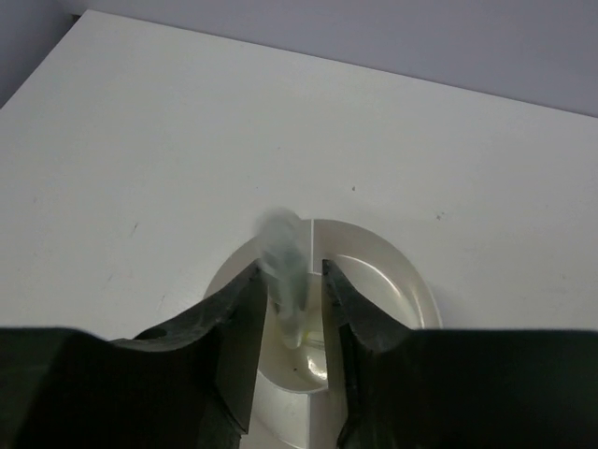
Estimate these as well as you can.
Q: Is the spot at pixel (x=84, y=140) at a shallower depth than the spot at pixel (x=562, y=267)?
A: No.
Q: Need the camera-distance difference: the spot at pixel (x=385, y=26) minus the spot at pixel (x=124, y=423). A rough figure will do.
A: It's 0.31 m deeper.
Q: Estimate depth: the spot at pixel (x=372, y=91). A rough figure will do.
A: Maybe 0.39 m.
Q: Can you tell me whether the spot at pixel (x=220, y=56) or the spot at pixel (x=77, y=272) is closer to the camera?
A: The spot at pixel (x=77, y=272), I think.
